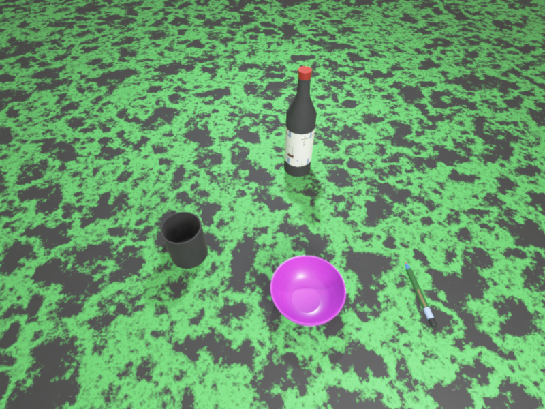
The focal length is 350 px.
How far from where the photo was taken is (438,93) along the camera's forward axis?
126.0 cm

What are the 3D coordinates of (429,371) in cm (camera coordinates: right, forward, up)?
(29.5, 64.9, -31.3)

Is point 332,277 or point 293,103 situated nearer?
point 332,277

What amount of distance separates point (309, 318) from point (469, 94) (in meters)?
1.056

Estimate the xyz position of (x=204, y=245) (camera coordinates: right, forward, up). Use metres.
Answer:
(-0.153, 0.774, -0.092)

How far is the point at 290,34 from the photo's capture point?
1.564 metres

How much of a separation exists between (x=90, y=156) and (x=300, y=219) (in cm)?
65.9

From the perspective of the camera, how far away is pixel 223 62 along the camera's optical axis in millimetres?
1397

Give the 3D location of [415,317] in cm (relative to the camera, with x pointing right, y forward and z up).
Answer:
(29.6, 71.6, -23.4)

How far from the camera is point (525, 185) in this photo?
96.1cm

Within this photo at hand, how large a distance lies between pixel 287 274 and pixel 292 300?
0.055m

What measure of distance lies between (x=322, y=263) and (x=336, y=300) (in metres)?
0.082

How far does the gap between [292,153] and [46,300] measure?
659mm

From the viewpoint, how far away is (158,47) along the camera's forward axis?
1.477 metres

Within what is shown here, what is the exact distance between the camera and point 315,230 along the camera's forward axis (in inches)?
33.76

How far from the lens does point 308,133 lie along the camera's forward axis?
2.853ft

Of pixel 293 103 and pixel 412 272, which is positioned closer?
pixel 412 272

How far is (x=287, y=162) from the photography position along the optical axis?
95.8 centimetres

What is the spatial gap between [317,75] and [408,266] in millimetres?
858

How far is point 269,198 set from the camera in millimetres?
927

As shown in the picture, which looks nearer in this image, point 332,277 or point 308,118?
point 332,277
